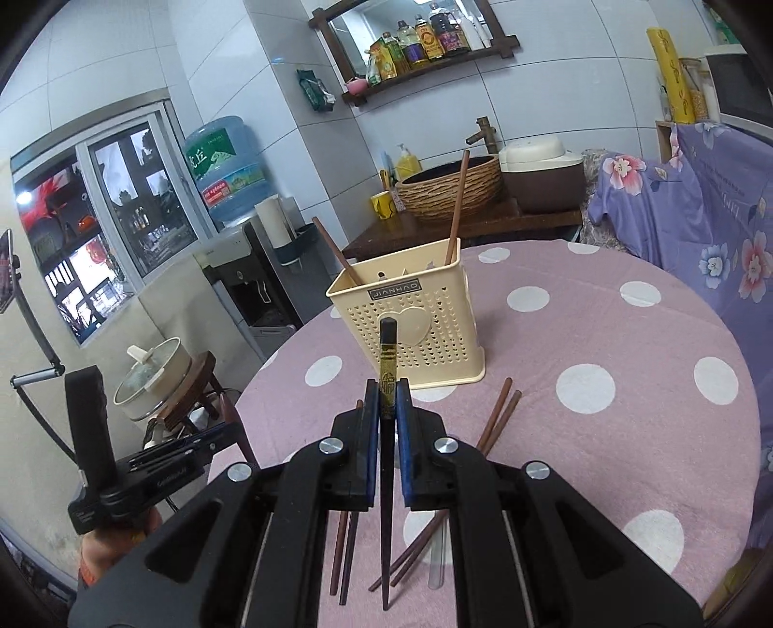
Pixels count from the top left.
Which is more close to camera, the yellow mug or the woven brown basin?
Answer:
It looks like the woven brown basin is nearer.
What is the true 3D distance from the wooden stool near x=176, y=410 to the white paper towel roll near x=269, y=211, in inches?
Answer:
That's roughly 25.4 inches.
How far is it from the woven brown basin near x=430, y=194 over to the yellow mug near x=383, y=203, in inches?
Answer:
15.5 inches
